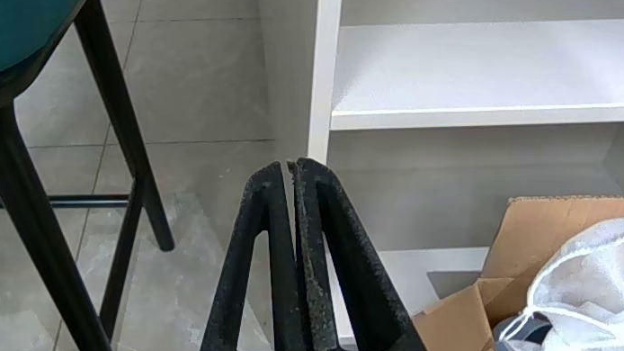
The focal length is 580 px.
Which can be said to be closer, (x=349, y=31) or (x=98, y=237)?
(x=349, y=31)

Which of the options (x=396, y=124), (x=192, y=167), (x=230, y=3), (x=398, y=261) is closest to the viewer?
(x=396, y=124)

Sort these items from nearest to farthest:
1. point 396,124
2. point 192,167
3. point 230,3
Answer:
point 396,124, point 192,167, point 230,3

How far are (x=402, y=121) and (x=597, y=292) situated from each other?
11.04 inches

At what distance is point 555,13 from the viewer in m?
0.688

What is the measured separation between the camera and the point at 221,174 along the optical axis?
1155 mm

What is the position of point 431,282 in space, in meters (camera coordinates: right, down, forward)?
(0.159, 0.146, 0.805)

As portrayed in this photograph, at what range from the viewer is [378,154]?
99.6 cm

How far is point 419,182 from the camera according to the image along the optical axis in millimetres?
988

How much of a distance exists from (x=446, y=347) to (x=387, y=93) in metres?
0.296

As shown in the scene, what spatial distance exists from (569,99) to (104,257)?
0.748 m

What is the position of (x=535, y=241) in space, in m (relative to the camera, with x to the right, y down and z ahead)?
(0.234, 0.071, 0.640)

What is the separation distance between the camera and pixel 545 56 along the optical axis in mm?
609

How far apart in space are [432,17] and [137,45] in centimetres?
106.9

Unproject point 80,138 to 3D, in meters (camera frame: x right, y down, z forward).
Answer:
(-0.504, -0.081, 1.221)

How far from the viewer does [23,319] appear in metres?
0.856

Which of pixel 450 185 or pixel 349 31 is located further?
pixel 450 185

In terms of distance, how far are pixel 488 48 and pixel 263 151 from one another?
0.660 meters

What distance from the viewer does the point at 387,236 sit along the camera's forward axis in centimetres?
88.6

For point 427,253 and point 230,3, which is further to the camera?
point 230,3

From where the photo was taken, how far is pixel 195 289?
92.8 cm

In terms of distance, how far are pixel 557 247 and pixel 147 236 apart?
2.178 feet

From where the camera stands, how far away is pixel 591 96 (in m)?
0.557
